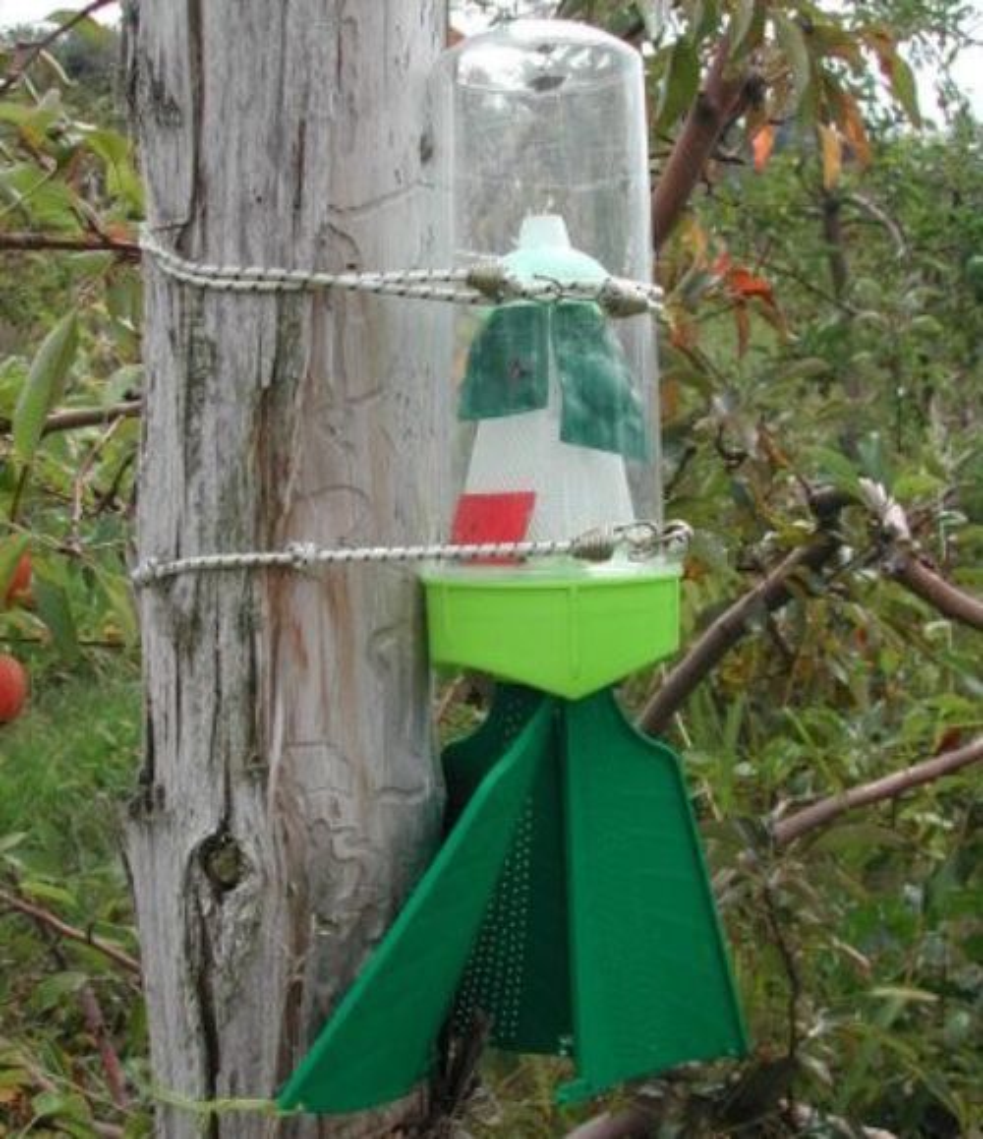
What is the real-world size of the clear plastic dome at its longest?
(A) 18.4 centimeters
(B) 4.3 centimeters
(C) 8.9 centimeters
(A)
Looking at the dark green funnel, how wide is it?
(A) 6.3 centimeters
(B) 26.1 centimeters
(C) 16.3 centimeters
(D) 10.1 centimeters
(C)
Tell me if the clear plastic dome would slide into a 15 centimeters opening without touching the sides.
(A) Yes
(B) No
(A)
